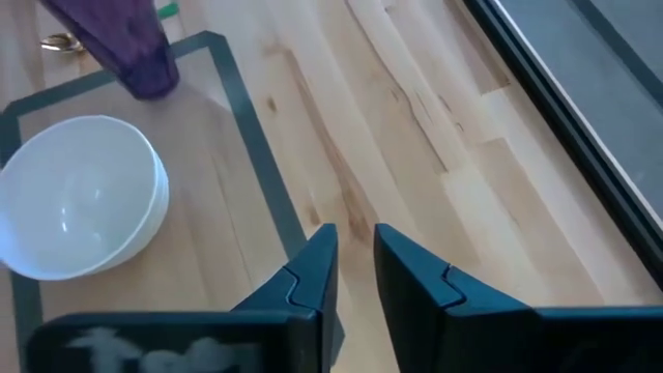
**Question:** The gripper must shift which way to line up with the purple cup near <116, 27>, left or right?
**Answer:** left

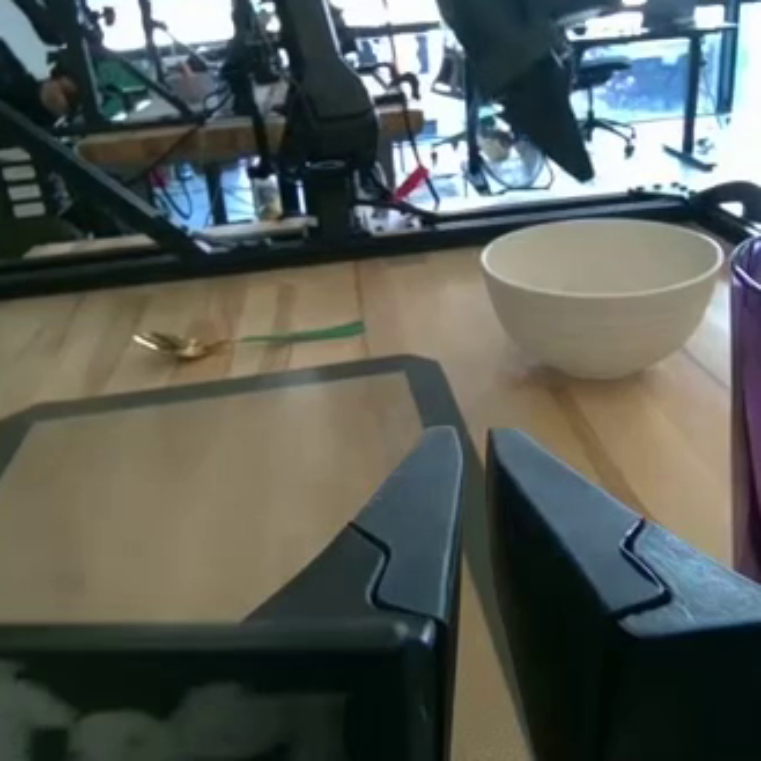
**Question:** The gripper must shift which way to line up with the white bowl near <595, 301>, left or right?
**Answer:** right

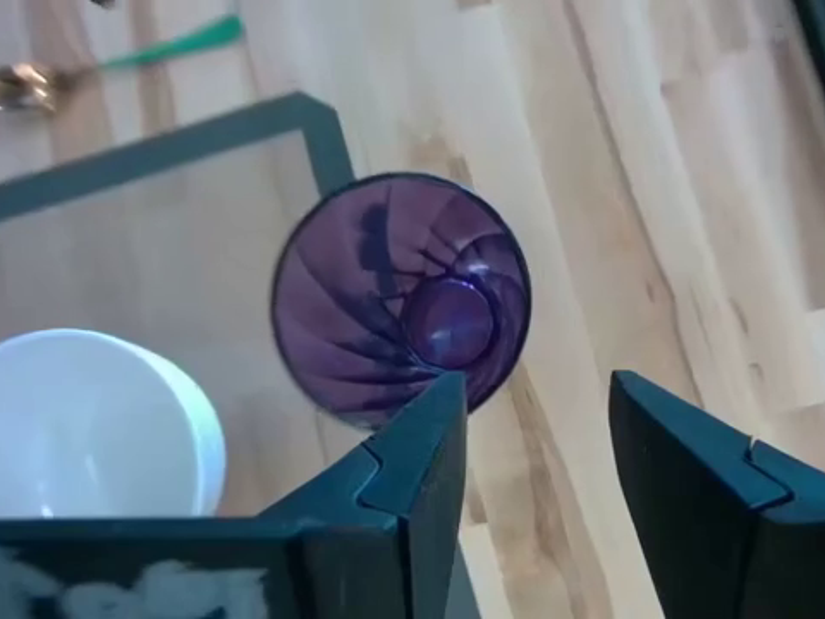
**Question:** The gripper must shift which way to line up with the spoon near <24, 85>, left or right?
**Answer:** left

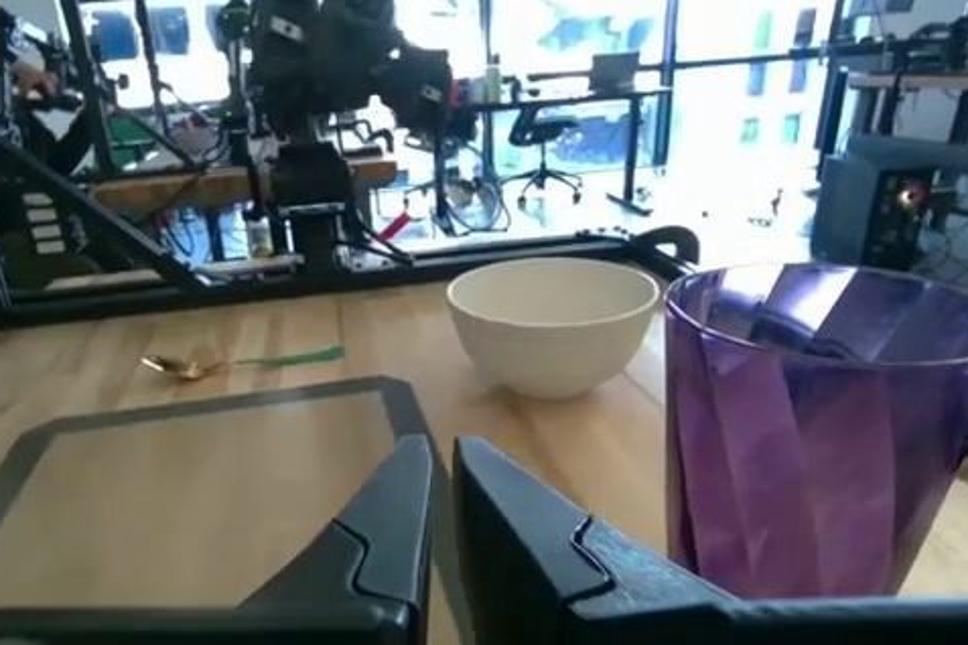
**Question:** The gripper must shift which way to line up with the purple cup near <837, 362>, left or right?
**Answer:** right

